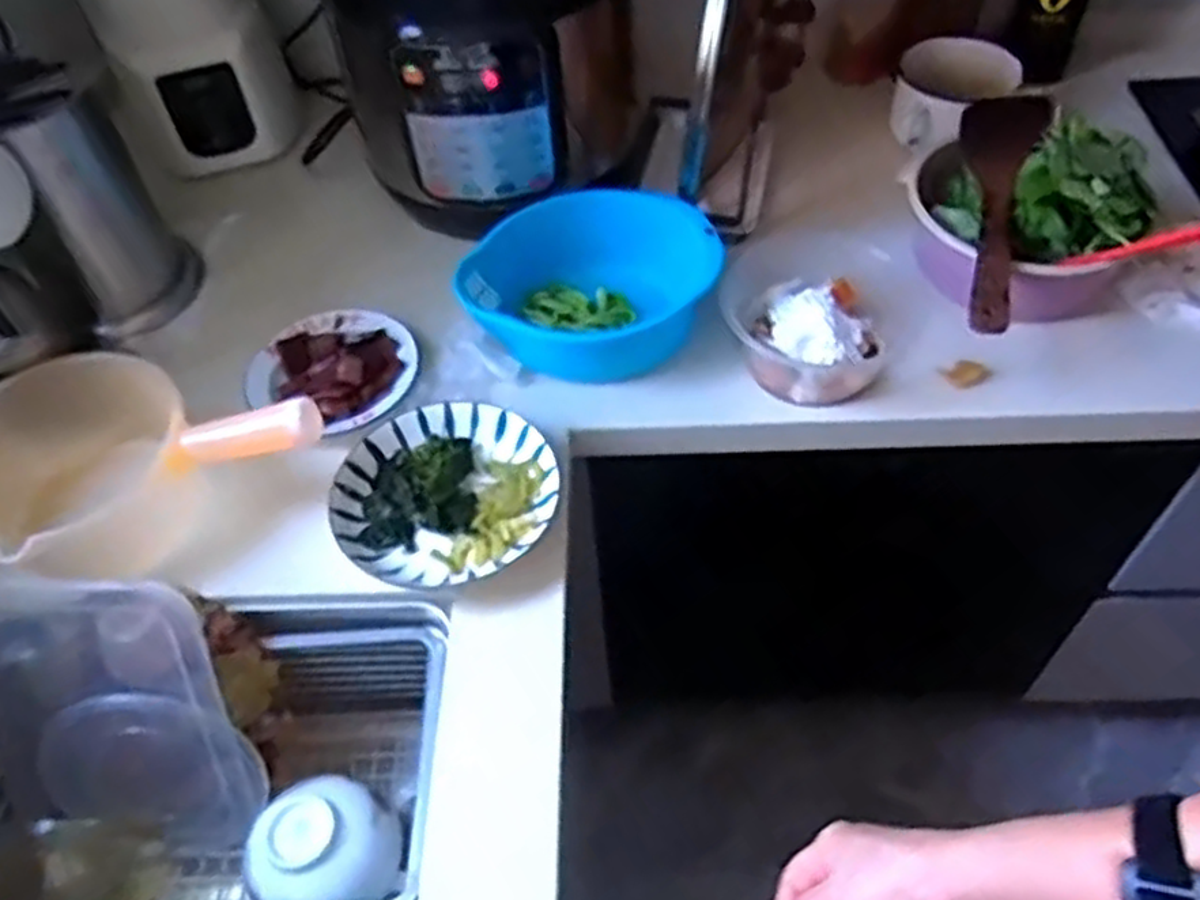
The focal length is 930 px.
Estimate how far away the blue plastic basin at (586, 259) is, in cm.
85.7
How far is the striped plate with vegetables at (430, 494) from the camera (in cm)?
75.2
